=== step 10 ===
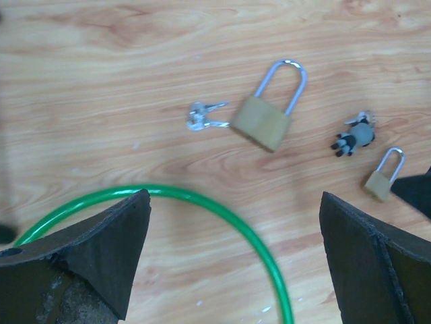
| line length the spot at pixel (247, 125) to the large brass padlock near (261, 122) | 0.7in |
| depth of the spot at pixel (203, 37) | 13.8in |
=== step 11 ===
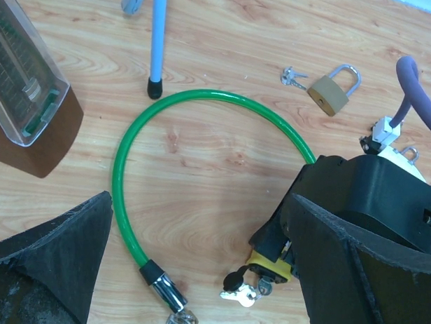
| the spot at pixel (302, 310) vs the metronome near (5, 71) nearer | the metronome near (5, 71) |
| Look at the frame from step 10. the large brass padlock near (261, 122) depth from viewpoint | 12.6in |
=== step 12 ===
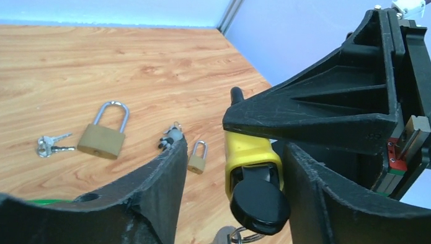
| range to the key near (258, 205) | 3.8in |
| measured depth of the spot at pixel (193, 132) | 21.1in |
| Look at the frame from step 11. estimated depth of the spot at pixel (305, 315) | 14.1in |
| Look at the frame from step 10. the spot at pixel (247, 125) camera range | 12.5in |
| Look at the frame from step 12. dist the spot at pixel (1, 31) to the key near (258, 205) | 23.0in |
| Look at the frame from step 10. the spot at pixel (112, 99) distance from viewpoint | 12.8in |
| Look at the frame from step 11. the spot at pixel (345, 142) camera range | 18.8in |
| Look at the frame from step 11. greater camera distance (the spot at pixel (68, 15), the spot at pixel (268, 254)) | the spot at pixel (68, 15) |
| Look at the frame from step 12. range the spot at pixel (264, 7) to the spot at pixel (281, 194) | 33.3in |
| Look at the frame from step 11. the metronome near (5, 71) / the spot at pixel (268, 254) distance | 10.6in |
